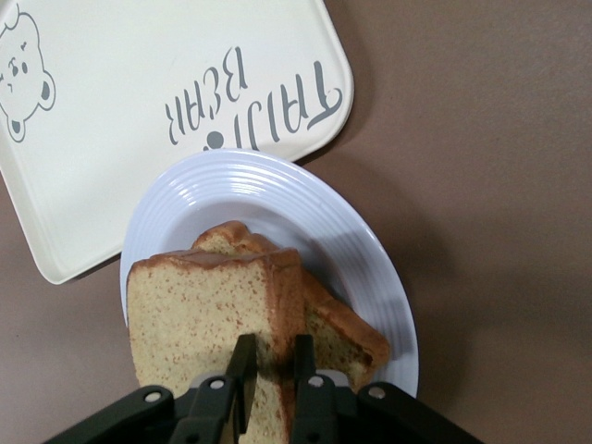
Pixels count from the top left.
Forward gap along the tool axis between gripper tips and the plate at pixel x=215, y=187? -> The plate at pixel x=215, y=187: 2.4 inches.
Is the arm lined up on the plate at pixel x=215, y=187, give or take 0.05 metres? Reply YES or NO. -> NO
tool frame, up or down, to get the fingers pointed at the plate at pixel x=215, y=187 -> It's up in the gripper's frame.
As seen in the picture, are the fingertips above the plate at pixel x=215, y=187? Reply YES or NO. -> NO.
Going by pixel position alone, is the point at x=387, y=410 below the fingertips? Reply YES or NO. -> YES.
